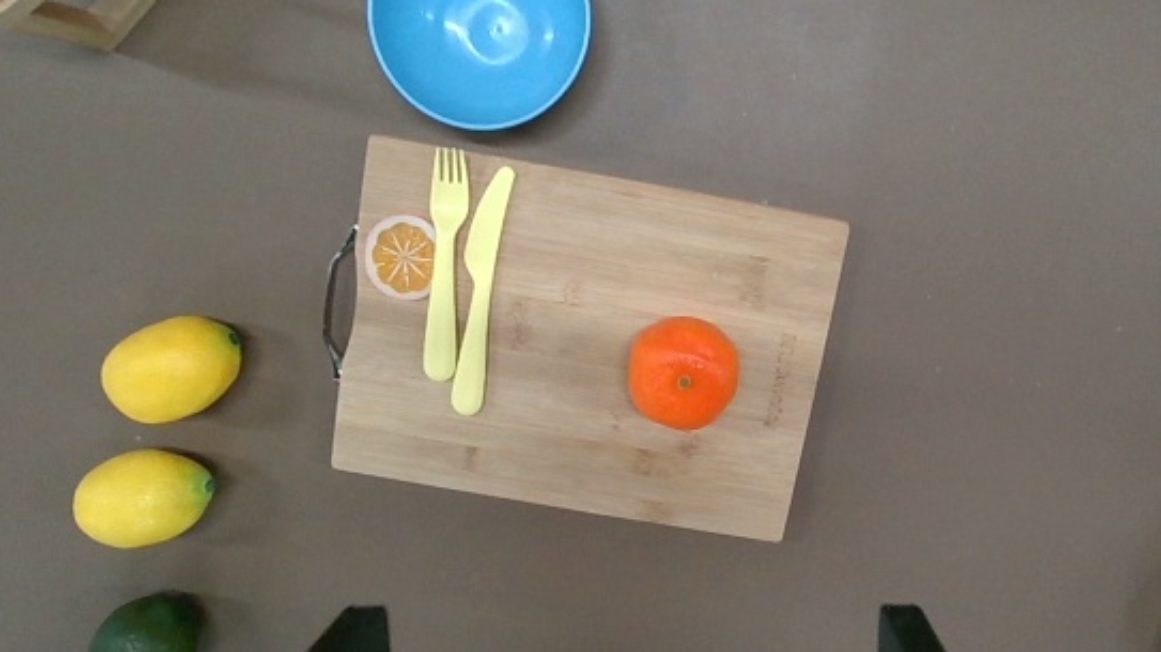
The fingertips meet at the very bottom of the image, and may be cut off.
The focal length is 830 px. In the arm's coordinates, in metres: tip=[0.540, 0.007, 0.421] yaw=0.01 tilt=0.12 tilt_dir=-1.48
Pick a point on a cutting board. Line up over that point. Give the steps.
Cutting board: at (608, 257)
Going straight down, the gripper lands at: (667, 277)
Gap right in the picture ~ -0.040 m
Gap up in the picture ~ 0.014 m
Picture right, in the arm's axes = (cos(yaw), sin(yaw)) = (cos(0.01), sin(0.01)) = (1.000, 0.010)
Picture up, in the arm's axes = (-sin(yaw), cos(yaw)) = (-0.010, 1.000)
Move = gap right * picture right + gap up * picture up = -0.040 * (1.000, 0.010) + 0.014 * (-0.010, 1.000) = (-0.040, 0.014) m
Target = tip + move = (0.540, 0.007) + (-0.040, 0.014) = (0.500, 0.021) m
Length of the move = sqrt((-0.040)**2 + 0.014**2) = 0.042 m
Lined up already (within 0.02 m)? 0.042 >= 0.02, so no
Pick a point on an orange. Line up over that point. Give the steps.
Orange: at (685, 360)
Going straight down, the gripper lands at: (667, 277)
Gap right in the picture ~ 0.011 m
Gap up in the picture ~ -0.044 m
Picture right, in the arm's axes = (cos(yaw), sin(yaw)) = (cos(0.01), sin(0.01)) = (1.000, 0.010)
Picture up, in the arm's axes = (-sin(yaw), cos(yaw)) = (-0.010, 1.000)
Move = gap right * picture right + gap up * picture up = 0.011 * (1.000, 0.010) + (-0.044) * (-0.010, 1.000) = (0.011, -0.044) m
Target = tip + move = (0.540, 0.007) + (0.011, -0.044) = (0.551, -0.037) m
Length of the move = sqrt(0.011**2 + (-0.044)**2) = 0.045 m
Lined up already (within 0.02 m)? 0.045 >= 0.02, so no
